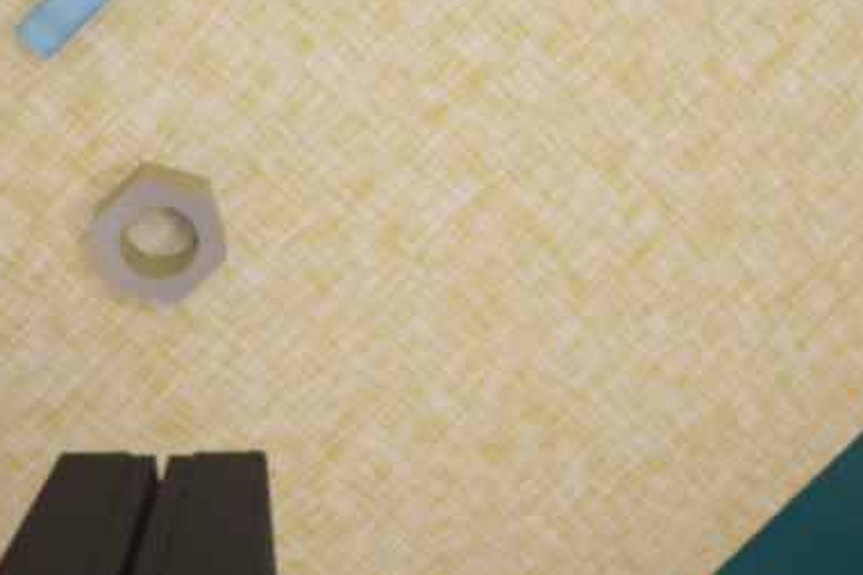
the nut lateral offset from the fingertips	6.0 cm left
gripper lateral delta to the spot at x=85, y=298	8.3 cm left
gap fingertips the spot at x=266, y=121	23.2 cm
the nut offset from the gripper tips along pointing direction	19.8 cm
lens-to-spot at x=85, y=298 distance	32.4 cm
